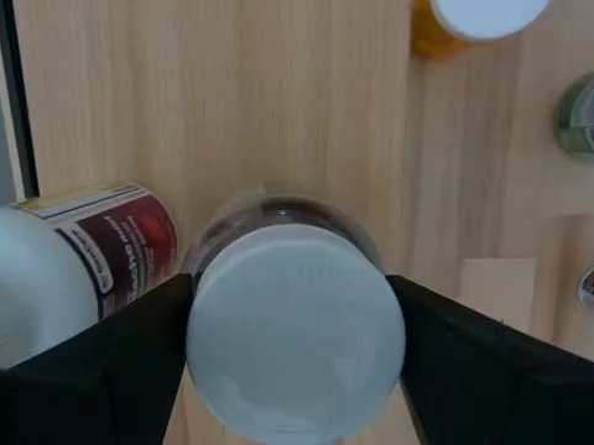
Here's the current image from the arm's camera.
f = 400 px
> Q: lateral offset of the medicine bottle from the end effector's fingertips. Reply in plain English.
About 0.1 inches left, I think.
